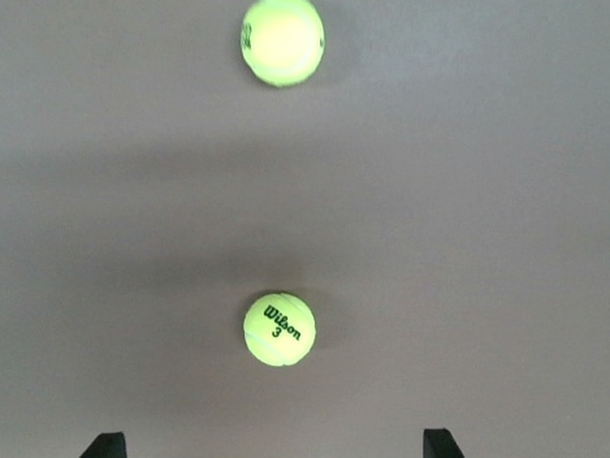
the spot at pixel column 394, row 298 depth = 0.499m.
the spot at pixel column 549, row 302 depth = 0.499m.
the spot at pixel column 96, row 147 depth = 0.462m.
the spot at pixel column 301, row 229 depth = 0.481m.
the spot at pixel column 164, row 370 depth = 0.521m.
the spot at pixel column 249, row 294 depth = 0.499m.
